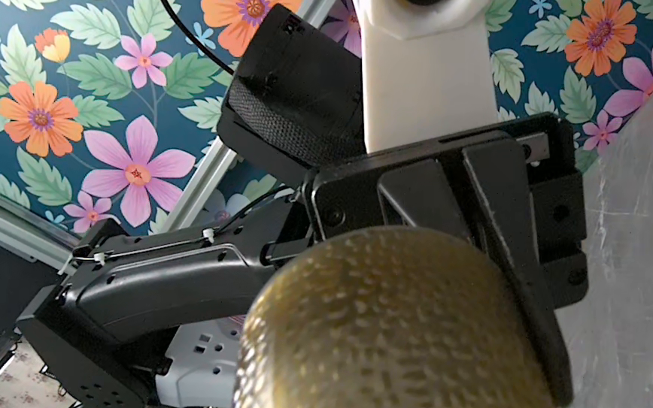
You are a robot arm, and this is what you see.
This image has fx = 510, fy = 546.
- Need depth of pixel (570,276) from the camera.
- Estimated at 18.4 cm.
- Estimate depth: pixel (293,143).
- Looks like 25.6 cm.
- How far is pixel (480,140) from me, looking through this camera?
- About 16.2 cm.
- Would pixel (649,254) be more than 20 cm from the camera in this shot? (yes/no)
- Yes
